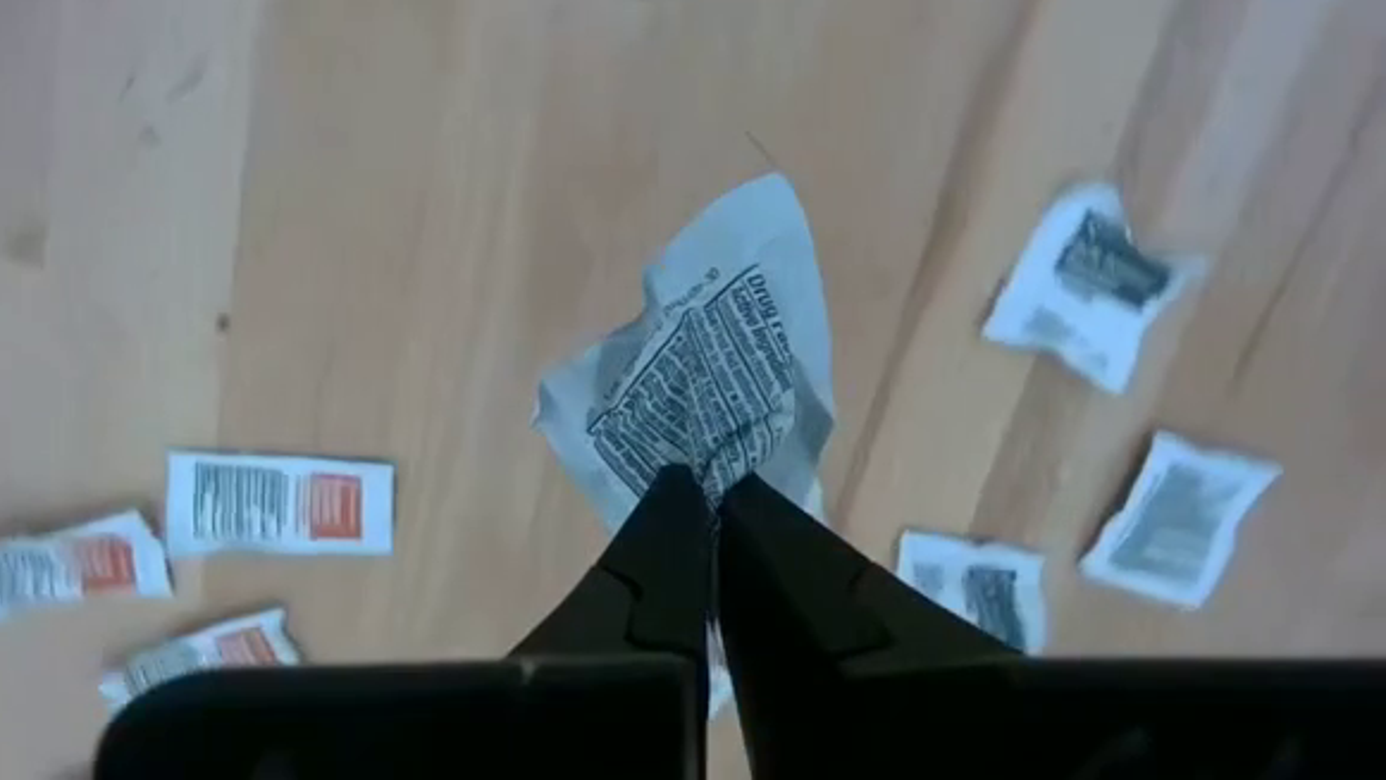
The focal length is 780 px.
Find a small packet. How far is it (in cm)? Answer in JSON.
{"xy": [265, 504], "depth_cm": 22.4}
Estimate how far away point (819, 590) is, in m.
0.07
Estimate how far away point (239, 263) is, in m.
0.20
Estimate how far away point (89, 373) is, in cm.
20.8
